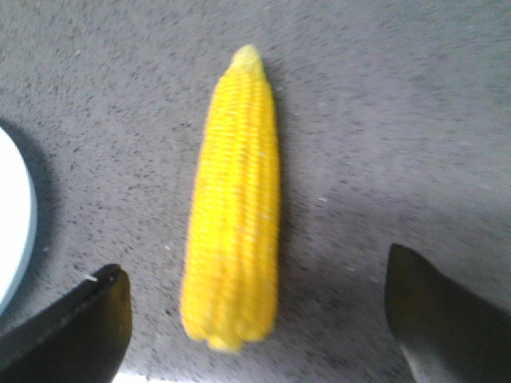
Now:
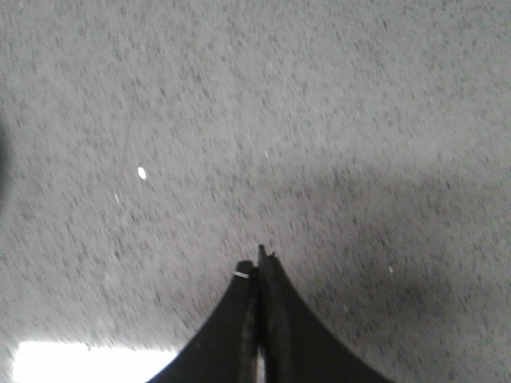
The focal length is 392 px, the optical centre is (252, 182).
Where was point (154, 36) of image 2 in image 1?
[201, 81]
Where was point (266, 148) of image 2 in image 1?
[320, 192]
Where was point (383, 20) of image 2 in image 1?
[441, 54]
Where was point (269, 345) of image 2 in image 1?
on the gripper
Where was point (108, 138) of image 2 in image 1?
[155, 185]
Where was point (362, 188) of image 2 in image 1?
[430, 237]
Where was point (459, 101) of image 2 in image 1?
out of view
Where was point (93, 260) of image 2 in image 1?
[138, 316]
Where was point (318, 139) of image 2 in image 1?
[376, 182]
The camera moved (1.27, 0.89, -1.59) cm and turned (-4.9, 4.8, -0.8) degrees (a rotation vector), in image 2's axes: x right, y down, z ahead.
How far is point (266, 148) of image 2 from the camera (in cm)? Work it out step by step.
In image 1: (320, 192)
Lens distortion: small
Corrected for the turn = (320, 192) rotated by (4.9, -4.8, 0.8) degrees = (287, 159)
Parallax in x = 287 − 266 = 21 px
Pixels from centre = 287 − 252 = 35 px
Depth = (focal length × move right − pixels from centre × move ahead) / parallax = (392 × 1.27 − 35 × (-1.59)) / 21 = (497.84 − (-55.65)) / 21 = 553.49 / 21 = 26.4 cm
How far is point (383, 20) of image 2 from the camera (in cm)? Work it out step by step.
In image 1: (441, 54)
Lens distortion: small
Corrected for the turn = (441, 54) rotated by (4.9, -4.8, 0.8) degrees = (409, 24)
Parallax in x = 409 − 383 = 26 px
Pixels from centre = 409 − 252 = 157 px
Depth = (focal length × move right − pixels from centre × move ahead) / parallax = (392 × 1.27 − 157 × (-1.59)) / 26 = (497.84 − (-249.63)) / 26 = 747.47 / 26 = 28.7 cm
